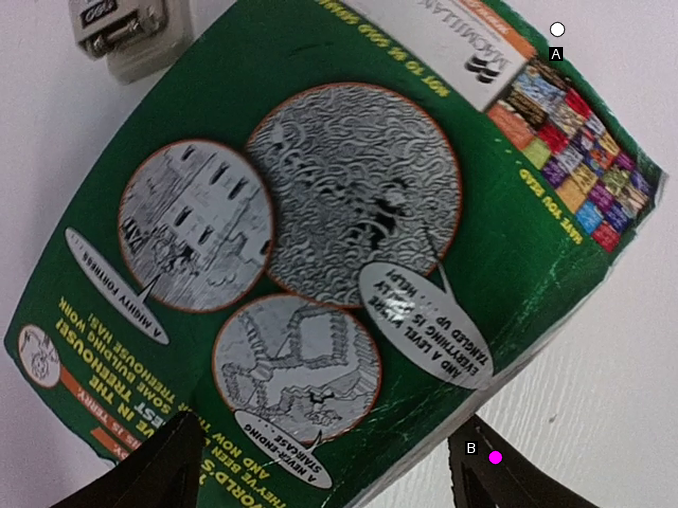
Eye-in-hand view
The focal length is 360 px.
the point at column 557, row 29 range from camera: 0.10 meters
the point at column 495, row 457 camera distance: 0.07 meters
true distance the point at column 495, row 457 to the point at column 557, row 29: 0.15 meters
